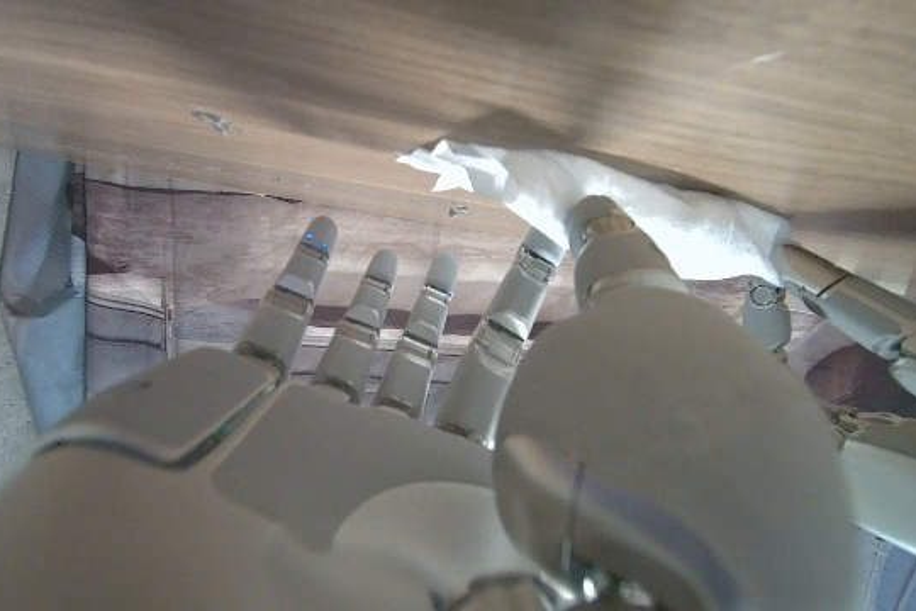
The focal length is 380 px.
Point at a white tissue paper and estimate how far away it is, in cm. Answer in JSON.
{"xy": [718, 236], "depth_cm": 15.4}
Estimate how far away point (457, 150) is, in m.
0.148
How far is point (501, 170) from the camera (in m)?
0.138
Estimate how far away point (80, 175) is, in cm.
62.2
